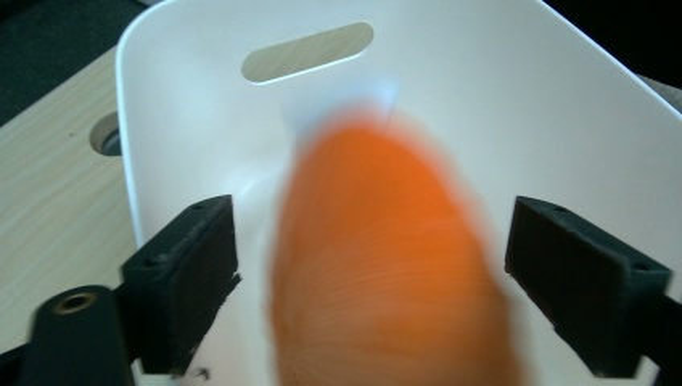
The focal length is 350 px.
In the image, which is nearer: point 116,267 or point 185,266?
point 185,266

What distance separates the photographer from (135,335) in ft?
0.217

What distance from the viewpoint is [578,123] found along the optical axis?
0.572 ft

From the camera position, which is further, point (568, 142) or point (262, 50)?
point (262, 50)

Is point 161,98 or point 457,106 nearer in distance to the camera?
point 161,98

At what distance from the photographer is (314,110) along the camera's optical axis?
24.5cm

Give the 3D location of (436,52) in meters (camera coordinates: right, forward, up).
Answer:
(0.061, 0.223, 0.091)

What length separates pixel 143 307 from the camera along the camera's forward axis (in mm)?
65

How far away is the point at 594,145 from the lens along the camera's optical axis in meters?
0.172

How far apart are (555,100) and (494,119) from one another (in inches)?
1.58

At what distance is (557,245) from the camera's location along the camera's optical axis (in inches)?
3.20

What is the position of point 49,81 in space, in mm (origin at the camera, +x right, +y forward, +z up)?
(-957, 1134, 368)

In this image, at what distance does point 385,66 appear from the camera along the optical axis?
9.37 inches

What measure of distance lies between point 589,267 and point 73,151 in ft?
1.133

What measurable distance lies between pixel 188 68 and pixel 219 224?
12.4cm

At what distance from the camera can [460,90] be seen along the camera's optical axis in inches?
8.94

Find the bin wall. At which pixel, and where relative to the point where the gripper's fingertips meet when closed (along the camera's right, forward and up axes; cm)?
(499, 89), offset (8.4, 9.2, 6.9)

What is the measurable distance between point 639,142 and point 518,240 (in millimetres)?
110
